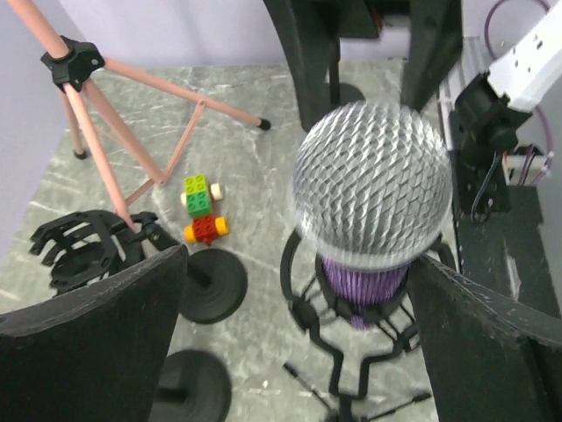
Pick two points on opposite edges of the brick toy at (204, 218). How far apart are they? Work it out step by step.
Actual span ≈ 10.9 cm
Edges: (197, 175), (209, 245)
Span in pixels = √((209 - 197)² + (245 - 175)²) = 71 px
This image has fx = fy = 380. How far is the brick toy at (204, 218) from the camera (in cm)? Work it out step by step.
Distance from the camera = focal length · actual span / span in pixels = 380 · 10.9 / 71 = 58.3 cm
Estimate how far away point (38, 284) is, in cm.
57.5
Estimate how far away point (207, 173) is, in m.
0.647
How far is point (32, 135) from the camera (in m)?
0.663
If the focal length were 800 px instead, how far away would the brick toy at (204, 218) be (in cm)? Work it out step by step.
Distance from the camera = focal length · actual span / span in pixels = 800 · 10.9 / 71 = 122.8 cm
